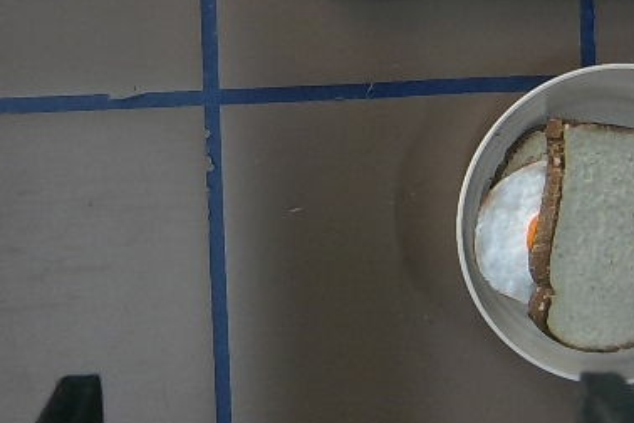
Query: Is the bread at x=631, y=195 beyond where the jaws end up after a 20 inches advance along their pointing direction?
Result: No
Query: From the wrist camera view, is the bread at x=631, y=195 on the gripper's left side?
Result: No
